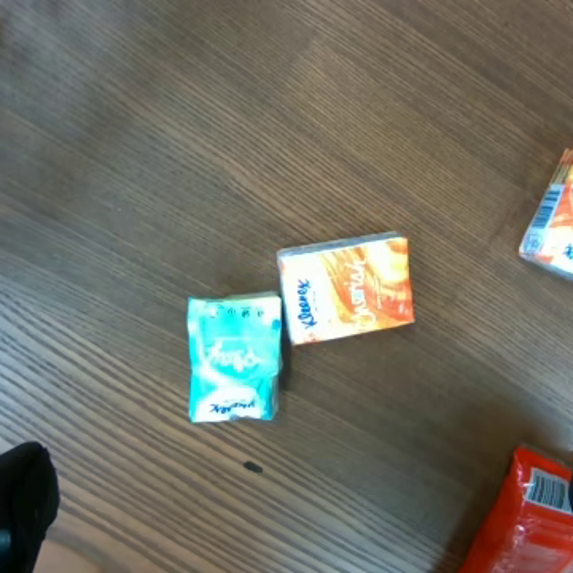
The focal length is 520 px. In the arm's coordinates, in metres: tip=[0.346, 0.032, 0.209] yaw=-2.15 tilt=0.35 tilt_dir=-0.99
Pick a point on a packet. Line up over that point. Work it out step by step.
Packet: at (234, 325)
Going straight down, the gripper lands at: (262, 302)
Gap right in the picture ≈ -0.015 m
Gap up in the picture ≈ -0.011 m
Picture right, in the arm's axes = (cos(yaw), sin(yaw)) = (cos(-2.15), sin(-2.15)) = (-0.547, -0.837)
Picture up, in the arm's axes = (-sin(yaw), cos(yaw)) = (0.837, -0.547)
Move = gap right × picture right + gap up × picture up = -0.015 × (-0.547, -0.837) + (-0.011) × (0.837, -0.547) = (-0.001, 0.019) m
Target = tip + move = (0.346, 0.032) + (-0.001, 0.019) = (0.345, 0.051) m
Length of the move = √((-0.001)² + 0.019²) = 0.019 m
Already lined up (within 0.02 m)? 0.019 < 0.02, so yes
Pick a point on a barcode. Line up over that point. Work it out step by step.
Barcode: at (548, 487)
Going straight down, the gripper lands at: (262, 302)
Gap right in the picture ≈ 0.180 m
Gap up in the picture ≈ -0.122 m
Picture right, in the arm's axes = (cos(yaw), sin(yaw)) = (cos(-2.15), sin(-2.15)) = (-0.547, -0.837)
Picture up, in the arm's axes = (-sin(yaw), cos(yaw)) = (0.837, -0.547)
Move = gap right × picture right + gap up × picture up = 0.180 × (-0.547, -0.837) + (-0.122) × (0.837, -0.547) = (-0.201, -0.084) m
Target = tip + move = (0.346, 0.032) + (-0.201, -0.084) = (0.145, -0.052) m
Length of the move = √((-0.201)² + (-0.084)²) = 0.218 m
Already lined up (within 0.02 m)? 0.218 ≥ 0.02, so no
